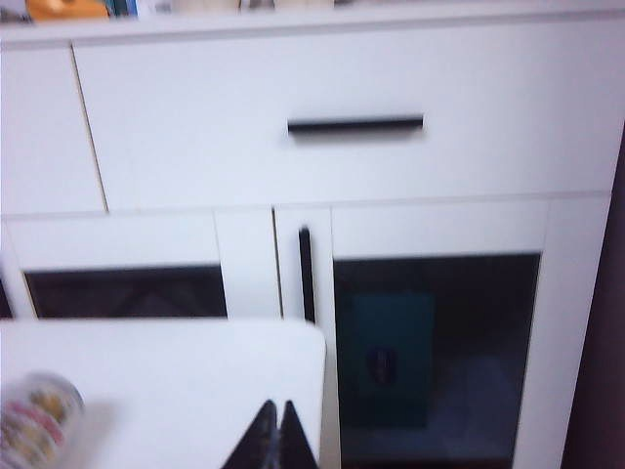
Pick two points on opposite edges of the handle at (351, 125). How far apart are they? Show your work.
Real size: about 14.7 cm
Edge pixels: (288, 128), (422, 122)
Apparent size = sqrt((422 - 288)^2 + (128 - 122)^2) = 134 px
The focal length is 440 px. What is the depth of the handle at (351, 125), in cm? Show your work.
Depth = focal length * real size / apparent size = 440 * 14.7 / 134 = 48.3 cm
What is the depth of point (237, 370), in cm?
43.9
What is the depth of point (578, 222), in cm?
53.9
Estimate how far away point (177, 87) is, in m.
0.491
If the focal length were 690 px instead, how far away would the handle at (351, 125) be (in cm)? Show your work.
Depth = focal length * real size / apparent size = 690 * 14.7 / 134 = 75.7 cm
